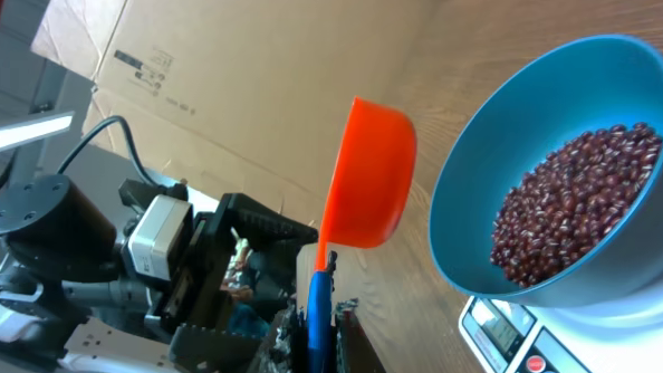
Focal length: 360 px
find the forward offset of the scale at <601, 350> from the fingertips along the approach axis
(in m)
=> 0.081 metres.
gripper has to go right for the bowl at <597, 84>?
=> Yes.
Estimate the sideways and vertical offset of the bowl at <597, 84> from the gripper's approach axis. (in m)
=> Right by 0.170 metres / up by 0.041 metres.
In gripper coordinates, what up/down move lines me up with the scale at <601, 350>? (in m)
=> Down by 0.096 metres.
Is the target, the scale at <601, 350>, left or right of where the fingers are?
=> Right.
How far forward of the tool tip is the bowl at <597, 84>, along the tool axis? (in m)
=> 0.167 metres.
